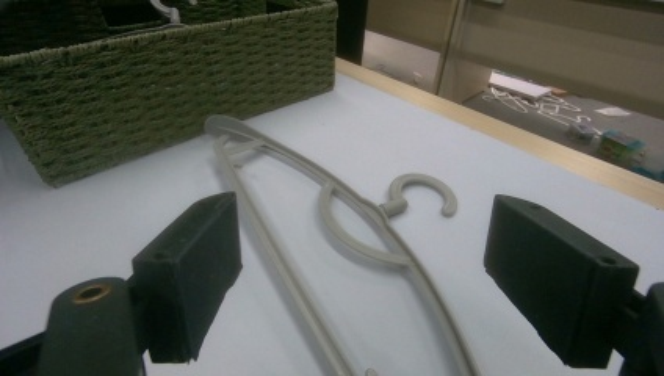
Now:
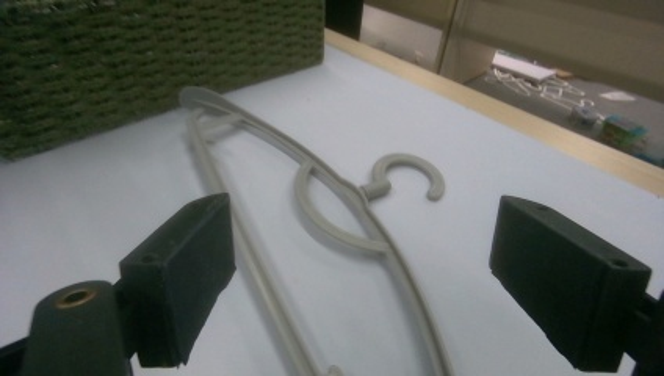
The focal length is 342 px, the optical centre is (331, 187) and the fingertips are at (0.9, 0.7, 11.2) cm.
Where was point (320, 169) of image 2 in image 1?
[341, 190]
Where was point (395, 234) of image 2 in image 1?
[415, 248]
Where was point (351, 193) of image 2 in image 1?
[371, 211]
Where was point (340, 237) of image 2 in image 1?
[364, 251]
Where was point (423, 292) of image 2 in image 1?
[445, 302]
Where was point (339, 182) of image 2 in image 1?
[359, 201]
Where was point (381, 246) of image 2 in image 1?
[403, 260]
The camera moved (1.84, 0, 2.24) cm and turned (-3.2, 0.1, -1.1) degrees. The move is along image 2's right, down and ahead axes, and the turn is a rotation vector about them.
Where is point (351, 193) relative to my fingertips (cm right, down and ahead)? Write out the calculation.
Same point in image 1: (371, 211)
Lens distortion: small
Without the rotation = (371, 211) rotated by (3.2, -0.1, 1.1) degrees = (370, 193)
Disparity in x = 370 − 351 = 19 px
Pixels from centre = 370 − 331 = 39 px
Depth = (focal length × move right − pixels from centre × move ahead) / disparity = (342 × 1.84 − 39 × 2.24) / 19 = (629.28 − 87.36) / 19 = 541.92 / 19 = 28.5 cm
Right of the camera = (x − centre x) × depth / focal length = (351 − 331) × 28.5 / 342 = 1.7 cm
Down from the camera = (y − centre y) × depth / focal length = (193 − 187) × 28.5 / 342 = 0.5 cm
From the fingertips = (right, down, depth) − fingertips = (1.7, 0.5, 28.5) − (0.9, 0.7, 11.2) = (0.8, -0.2, 17.3) cm
Is that point where the fingertips would close? no
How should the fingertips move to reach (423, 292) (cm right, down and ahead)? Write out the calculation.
Same point in image 1: (445, 302)
Lens distortion: small
Without the rotation = (445, 302) rotated by (3.2, -0.1, 1.1) degrees = (440, 283)
Disparity in x = 440 − 423 = 17 px
Pixels from centre = 440 − 331 = 109 px
Depth = (focal length × move right − pixels from centre × move ahead) / disparity = (342 × 1.84 − 109 × 2.24) / 17 = (629.28 − 244.16) / 17 = 385.12 / 17 = 22.7 cm
Right of the camera = (x − centre x) × depth / focal length = (423 − 331) × 22.7 / 342 = 6.1 cm
Down from the camera = (y − centre y) × depth / focal length = (292 − 187) × 22.7 / 342 = 7.0 cm
From the fingertips = (right, down, depth) − fingertips = (6.1, 7.0, 22.7) − (0.9, 0.7, 11.2) = (5.2, 6.3, 11.5) cm
Is that point where the fingertips would close? no
